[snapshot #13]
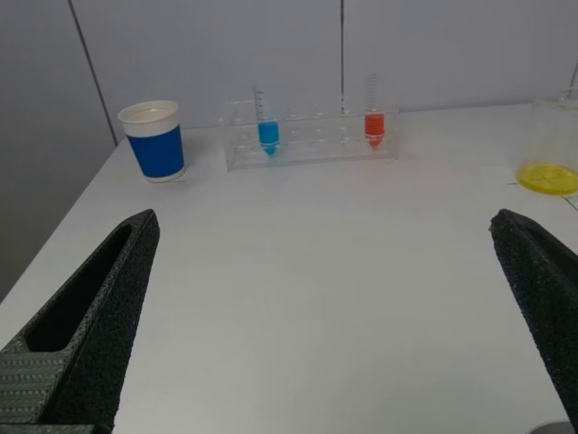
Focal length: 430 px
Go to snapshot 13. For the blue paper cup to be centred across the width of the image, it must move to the right.
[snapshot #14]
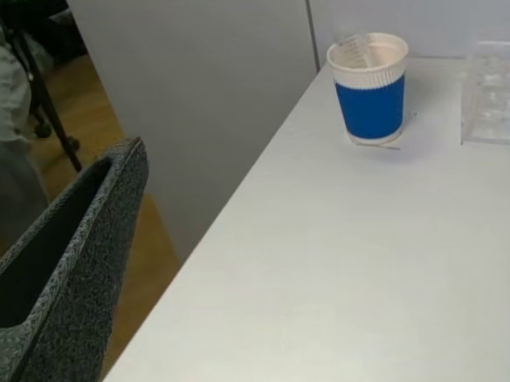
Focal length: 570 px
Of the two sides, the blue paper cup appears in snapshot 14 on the right.
